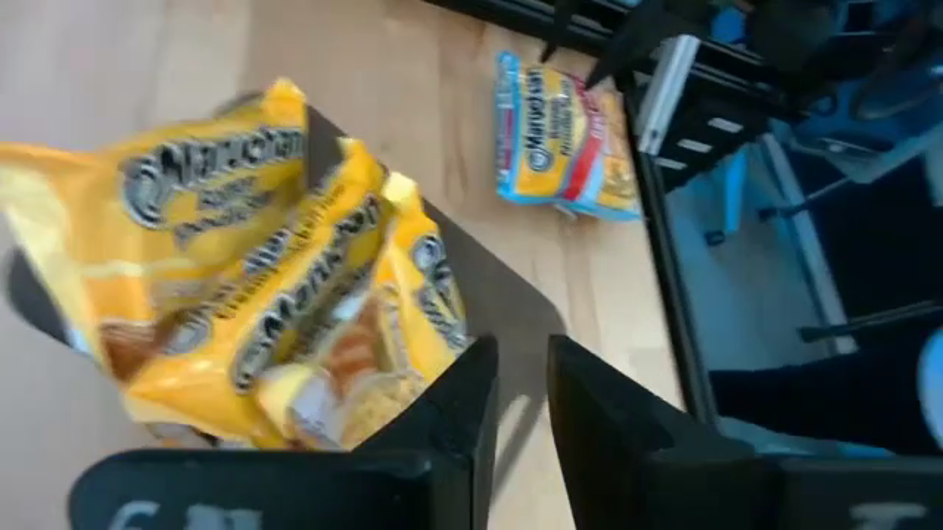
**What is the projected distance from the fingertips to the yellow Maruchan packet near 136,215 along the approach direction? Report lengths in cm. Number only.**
3.4

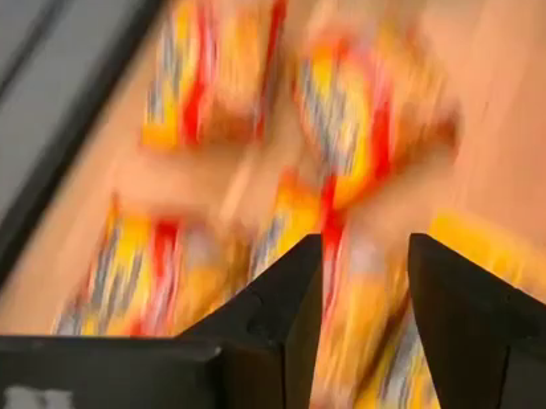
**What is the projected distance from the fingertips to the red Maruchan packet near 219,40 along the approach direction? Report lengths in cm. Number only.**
24.7

